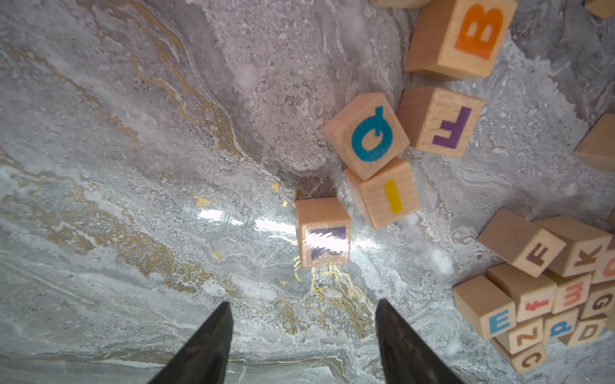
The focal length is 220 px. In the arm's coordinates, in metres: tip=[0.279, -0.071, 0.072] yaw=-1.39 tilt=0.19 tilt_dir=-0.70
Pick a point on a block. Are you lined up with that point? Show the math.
Block: pixel (522, 243)
Going straight down, the gripper lands at: (293, 239)
Error right in the picture: about 0.157 m
Error up in the picture: about -0.005 m
Picture right, in the arm's axes = (cos(yaw), sin(yaw)) = (cos(-1.39), sin(-1.39)) = (0.180, -0.984)
Picture up, in the arm's axes = (-sin(yaw), cos(yaw)) = (0.984, 0.180)
Move = error right * picture right + error up * picture up = 0.157 * (0.180, -0.984) + (-0.005) * (0.984, 0.180) = (0.023, -0.155) m
Target = tip + move = (0.279, -0.071) + (0.023, -0.155) = (0.302, -0.226) m
Distance to move = sqrt(0.023^2 + (-0.155)^2) = 0.157 m
Lined up (within 0.02 m)? 0.157 >= 0.02, so no
